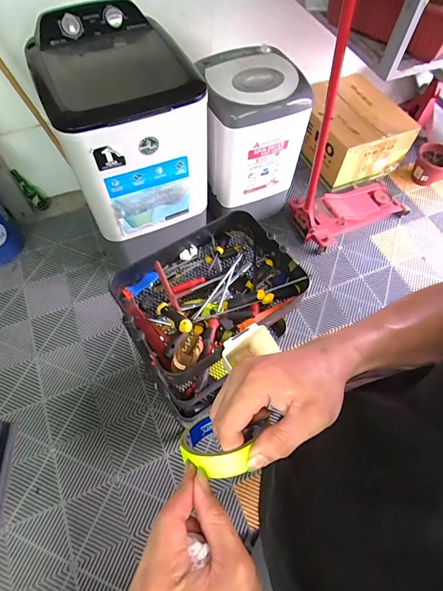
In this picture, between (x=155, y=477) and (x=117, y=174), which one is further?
(x=155, y=477)

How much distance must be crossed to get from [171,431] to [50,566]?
1.869ft

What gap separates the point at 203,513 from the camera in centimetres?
24.8

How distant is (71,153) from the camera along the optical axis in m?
1.073

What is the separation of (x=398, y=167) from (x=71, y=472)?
7.631 feet

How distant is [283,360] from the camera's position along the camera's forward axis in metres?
0.281

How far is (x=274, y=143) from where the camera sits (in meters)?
1.453

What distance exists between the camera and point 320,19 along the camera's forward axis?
119.2cm

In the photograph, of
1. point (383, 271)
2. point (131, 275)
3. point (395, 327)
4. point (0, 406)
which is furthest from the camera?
point (383, 271)

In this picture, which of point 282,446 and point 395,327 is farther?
point 395,327

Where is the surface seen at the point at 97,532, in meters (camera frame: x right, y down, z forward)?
(-0.435, 0.833, 1.200)

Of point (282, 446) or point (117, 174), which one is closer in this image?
point (282, 446)

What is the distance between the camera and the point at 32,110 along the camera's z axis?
56.53 inches

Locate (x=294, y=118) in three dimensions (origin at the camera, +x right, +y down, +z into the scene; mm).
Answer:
(291, -705, 1360)

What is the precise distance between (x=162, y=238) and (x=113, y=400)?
725mm

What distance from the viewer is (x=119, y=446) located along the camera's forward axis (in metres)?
1.339

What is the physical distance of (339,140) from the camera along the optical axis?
1.773 metres

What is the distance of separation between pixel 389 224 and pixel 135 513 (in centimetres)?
183.1

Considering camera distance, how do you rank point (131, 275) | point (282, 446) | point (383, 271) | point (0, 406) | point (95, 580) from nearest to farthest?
point (282, 446) < point (131, 275) < point (95, 580) < point (0, 406) < point (383, 271)

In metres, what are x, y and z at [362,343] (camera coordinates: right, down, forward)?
(0.131, 0.044, 0.316)

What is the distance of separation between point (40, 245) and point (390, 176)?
6.707ft

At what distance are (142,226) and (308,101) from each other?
32.78 inches

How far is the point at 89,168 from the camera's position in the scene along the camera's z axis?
111.8 cm
